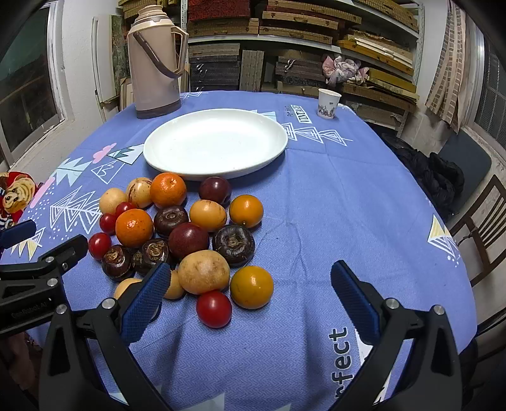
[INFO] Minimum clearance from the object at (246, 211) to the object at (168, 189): 61 mm
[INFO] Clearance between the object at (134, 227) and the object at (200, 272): 62 mm
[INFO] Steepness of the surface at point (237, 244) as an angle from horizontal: 6 degrees
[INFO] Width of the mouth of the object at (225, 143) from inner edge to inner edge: 248 mm
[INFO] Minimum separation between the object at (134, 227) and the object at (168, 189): 25 mm
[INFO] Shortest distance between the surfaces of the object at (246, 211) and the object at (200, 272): 53 mm
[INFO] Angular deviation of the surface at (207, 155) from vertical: 90 degrees
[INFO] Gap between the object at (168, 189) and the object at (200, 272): 92 mm
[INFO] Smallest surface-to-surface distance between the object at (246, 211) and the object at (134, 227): 85 mm
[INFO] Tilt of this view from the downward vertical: 44 degrees
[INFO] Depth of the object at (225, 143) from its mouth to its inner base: 29 mm
